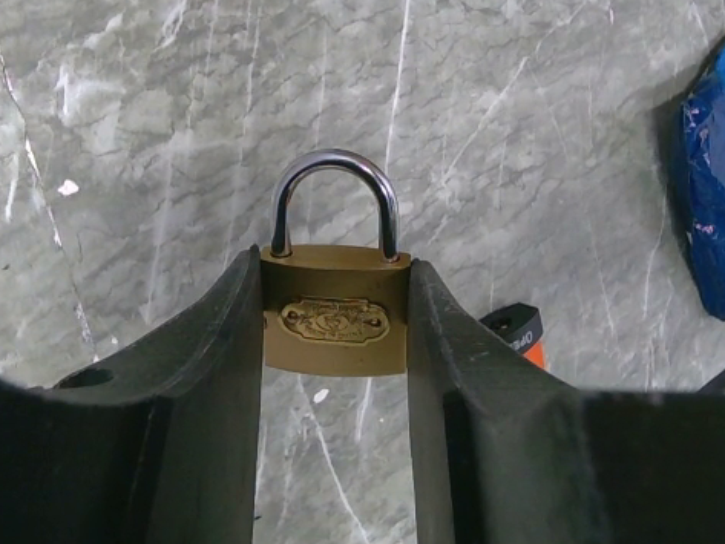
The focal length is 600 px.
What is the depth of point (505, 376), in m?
0.078
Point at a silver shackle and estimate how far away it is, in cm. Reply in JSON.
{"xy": [345, 161], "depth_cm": 13.6}
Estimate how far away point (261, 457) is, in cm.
26.4
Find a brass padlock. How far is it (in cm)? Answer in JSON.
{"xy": [334, 299], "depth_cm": 14.2}
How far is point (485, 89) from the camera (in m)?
0.326
